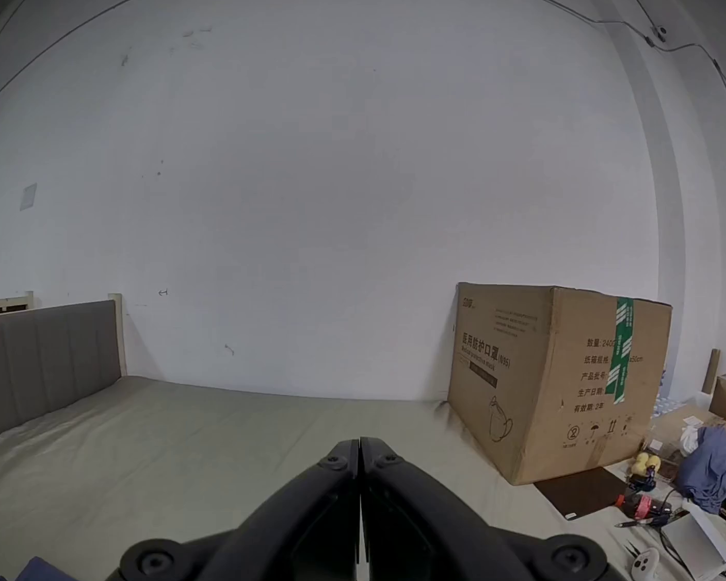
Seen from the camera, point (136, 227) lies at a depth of 1085 mm.
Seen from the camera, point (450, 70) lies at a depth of 1124 mm.
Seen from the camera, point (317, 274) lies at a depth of 1134 mm.
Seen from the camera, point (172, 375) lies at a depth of 1109 mm.
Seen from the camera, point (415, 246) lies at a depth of 1148 mm.
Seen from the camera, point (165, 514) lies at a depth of 376 mm.
